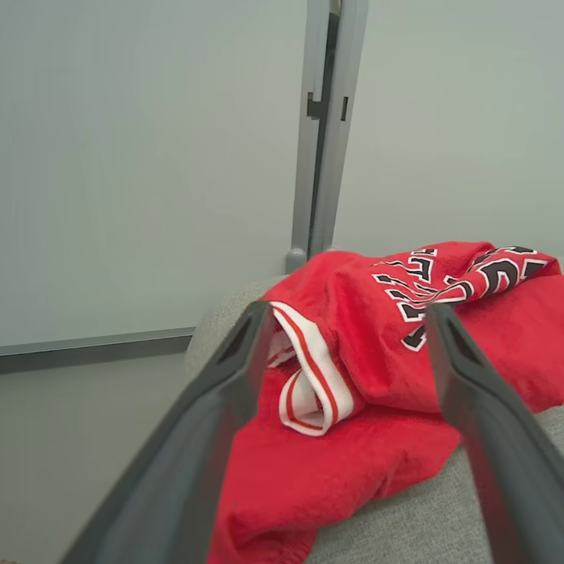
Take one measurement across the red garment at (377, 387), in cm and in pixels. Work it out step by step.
Real span ≈ 15.4 cm
Edge pixels: (304, 267), (431, 476)
Span in the image = √((431 − 304)² + (476 − 267)²) = 245 px
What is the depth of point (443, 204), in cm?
75.1
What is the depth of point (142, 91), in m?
0.495
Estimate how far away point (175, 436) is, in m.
0.067
